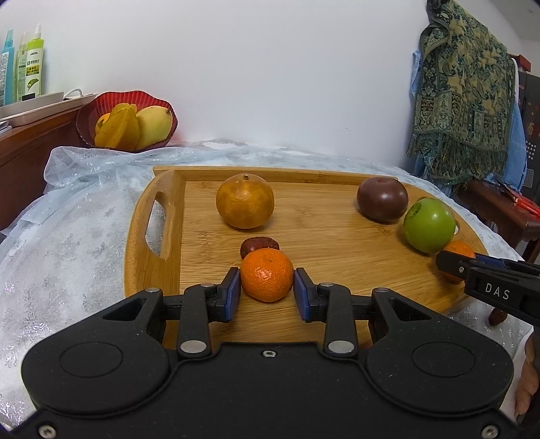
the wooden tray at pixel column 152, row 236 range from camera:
20.4 cm.
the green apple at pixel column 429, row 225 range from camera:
21.2 cm.
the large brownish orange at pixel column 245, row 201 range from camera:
21.1 cm.
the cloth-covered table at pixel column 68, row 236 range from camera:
19.4 cm.
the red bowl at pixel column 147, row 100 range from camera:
49.1 cm.
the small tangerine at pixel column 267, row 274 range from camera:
14.5 cm.
